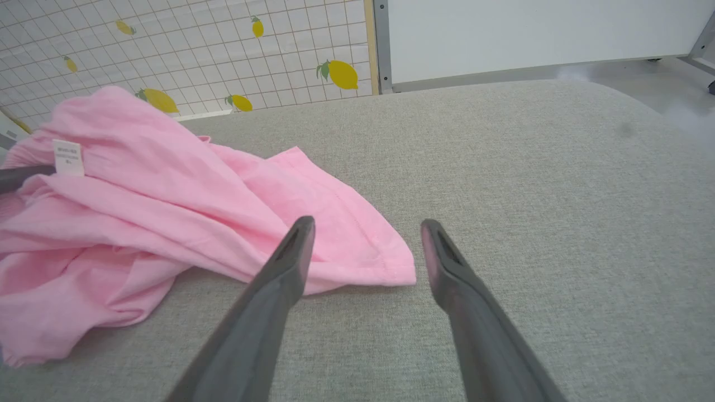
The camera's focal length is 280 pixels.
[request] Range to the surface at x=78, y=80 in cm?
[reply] About 80.5 cm
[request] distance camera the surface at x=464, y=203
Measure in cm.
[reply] About 20.8 cm
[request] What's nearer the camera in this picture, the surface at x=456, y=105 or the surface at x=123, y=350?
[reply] The surface at x=123, y=350
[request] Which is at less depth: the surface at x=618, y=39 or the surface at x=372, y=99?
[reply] The surface at x=372, y=99
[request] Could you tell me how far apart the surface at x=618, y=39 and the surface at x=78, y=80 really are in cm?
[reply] About 175.3 cm
